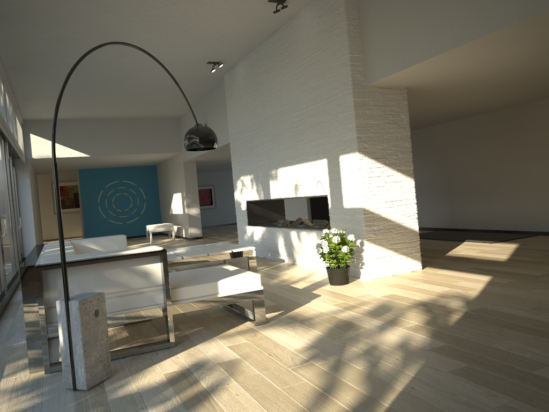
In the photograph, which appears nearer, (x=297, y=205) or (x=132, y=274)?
(x=132, y=274)

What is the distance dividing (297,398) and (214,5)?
14.2 ft

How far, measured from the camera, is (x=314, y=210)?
1028 cm

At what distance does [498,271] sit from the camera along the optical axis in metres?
4.62

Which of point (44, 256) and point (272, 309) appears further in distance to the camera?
point (272, 309)

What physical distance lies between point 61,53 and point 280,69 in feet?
9.58

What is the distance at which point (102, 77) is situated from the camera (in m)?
7.61

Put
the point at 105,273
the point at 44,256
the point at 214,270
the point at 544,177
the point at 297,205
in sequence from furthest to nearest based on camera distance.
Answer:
the point at 297,205 → the point at 544,177 → the point at 214,270 → the point at 44,256 → the point at 105,273

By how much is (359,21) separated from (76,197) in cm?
1521

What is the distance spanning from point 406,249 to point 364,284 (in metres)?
0.72

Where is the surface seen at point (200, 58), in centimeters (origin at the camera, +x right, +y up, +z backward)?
(-110, 210, -707)

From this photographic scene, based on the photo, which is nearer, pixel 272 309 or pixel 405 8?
pixel 272 309

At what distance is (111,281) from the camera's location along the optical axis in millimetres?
3034

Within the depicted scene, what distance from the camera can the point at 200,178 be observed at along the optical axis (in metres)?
16.7

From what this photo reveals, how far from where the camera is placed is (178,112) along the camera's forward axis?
36.4 feet

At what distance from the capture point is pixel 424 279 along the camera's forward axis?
4.55 meters

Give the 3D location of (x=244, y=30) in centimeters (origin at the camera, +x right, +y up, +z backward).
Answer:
(-38, 215, -604)

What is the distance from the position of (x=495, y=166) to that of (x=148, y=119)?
25.6ft

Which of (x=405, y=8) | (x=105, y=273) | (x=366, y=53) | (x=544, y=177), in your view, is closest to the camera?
(x=105, y=273)

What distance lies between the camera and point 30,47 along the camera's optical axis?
19.6 ft

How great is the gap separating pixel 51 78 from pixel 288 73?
12.9 ft

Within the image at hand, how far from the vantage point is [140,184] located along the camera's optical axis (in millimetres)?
14744

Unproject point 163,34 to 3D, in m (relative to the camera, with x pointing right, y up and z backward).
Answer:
(-1.38, 2.06, -5.92)
